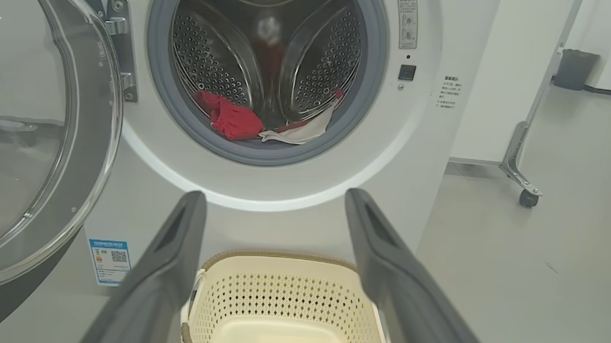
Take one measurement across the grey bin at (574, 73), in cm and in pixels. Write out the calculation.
Actual size ~ 27.8 cm
Edge pixels: (569, 89), (582, 52)
Size in pixels = sqrt((582 - 569)**2 + (89 - 52)**2) = 39 px
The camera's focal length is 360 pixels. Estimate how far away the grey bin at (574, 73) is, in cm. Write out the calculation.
Depth = focal length * actual size / size in pixels = 360 * 27.8 / 39 = 256.6 cm
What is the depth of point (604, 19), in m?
2.402
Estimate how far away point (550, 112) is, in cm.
209.1
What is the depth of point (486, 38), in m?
0.447
